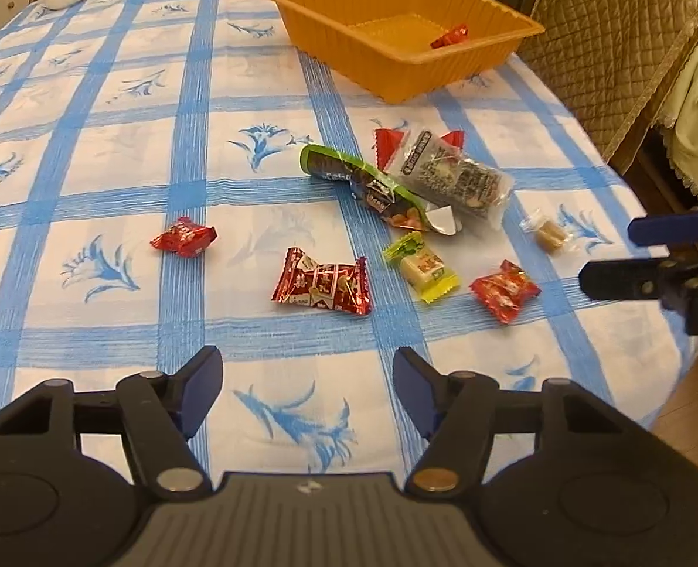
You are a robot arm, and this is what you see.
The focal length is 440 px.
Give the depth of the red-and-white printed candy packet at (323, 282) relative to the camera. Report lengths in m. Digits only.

0.247

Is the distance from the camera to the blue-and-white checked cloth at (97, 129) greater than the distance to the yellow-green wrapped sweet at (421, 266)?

yes

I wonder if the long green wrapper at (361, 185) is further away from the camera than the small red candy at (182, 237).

yes

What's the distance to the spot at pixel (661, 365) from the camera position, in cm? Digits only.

25.8

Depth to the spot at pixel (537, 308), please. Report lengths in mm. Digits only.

274

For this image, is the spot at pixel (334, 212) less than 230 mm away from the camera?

no

